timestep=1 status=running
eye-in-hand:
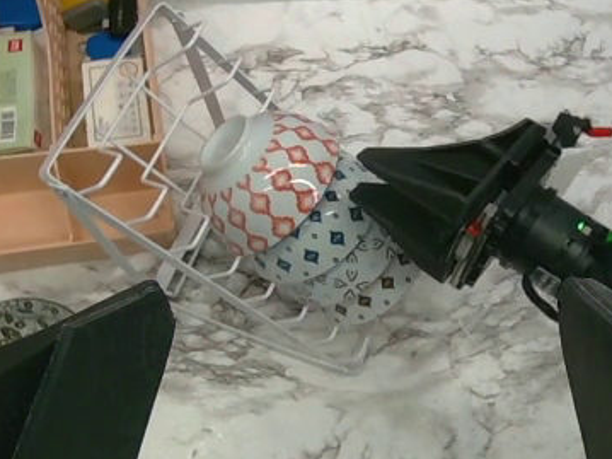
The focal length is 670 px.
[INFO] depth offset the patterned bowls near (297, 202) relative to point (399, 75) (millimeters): -285
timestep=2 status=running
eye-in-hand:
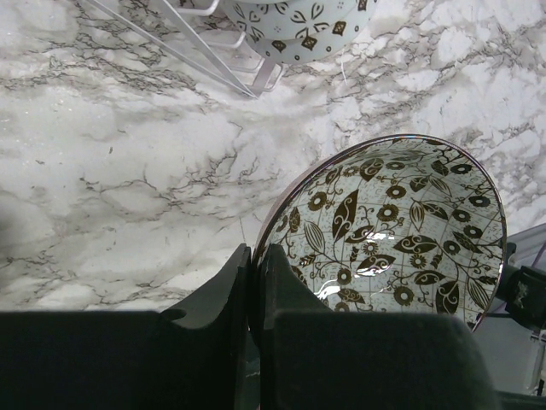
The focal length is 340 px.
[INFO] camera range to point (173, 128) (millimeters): 320
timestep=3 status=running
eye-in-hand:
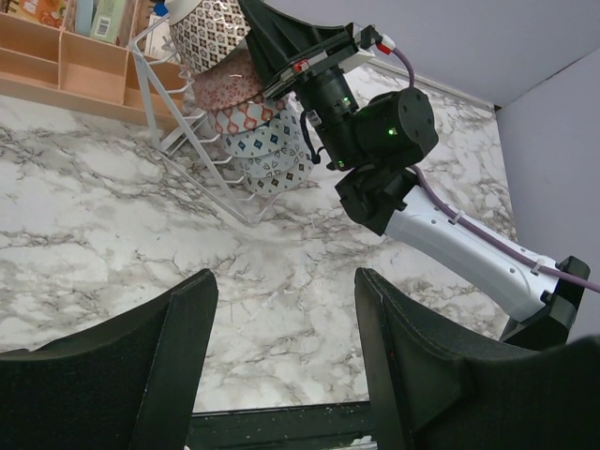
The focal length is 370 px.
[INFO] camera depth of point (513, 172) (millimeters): 989
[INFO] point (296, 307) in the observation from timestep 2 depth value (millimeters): 79
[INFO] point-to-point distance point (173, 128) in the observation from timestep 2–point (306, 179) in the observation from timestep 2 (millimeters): 232
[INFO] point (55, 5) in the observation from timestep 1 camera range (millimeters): 662
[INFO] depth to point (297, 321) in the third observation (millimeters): 607
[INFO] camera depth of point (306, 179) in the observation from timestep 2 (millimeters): 127
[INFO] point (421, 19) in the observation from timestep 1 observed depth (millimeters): 770
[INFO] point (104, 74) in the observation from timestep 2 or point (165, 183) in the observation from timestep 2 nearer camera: point (104, 74) in the observation from timestep 2
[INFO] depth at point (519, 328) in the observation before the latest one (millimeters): 724
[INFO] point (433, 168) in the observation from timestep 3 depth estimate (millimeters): 849
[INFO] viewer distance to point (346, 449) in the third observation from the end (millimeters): 580
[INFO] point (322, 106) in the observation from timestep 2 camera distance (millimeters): 385
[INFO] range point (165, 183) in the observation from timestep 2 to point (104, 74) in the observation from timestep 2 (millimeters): 107
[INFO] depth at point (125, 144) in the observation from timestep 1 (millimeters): 572
